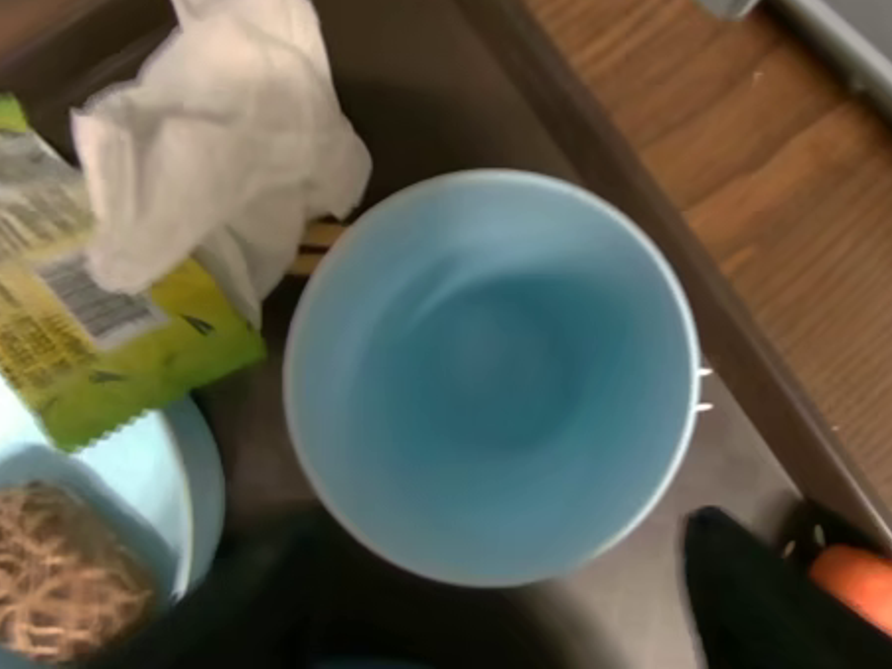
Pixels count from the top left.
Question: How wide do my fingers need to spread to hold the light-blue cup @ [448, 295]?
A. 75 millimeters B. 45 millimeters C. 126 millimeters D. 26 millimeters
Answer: A

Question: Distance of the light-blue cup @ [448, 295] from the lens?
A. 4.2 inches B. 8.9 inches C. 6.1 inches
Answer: C

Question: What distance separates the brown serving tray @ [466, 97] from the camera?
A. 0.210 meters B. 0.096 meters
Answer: A

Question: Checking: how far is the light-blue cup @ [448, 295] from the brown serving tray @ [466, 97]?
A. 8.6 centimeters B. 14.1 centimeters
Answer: A

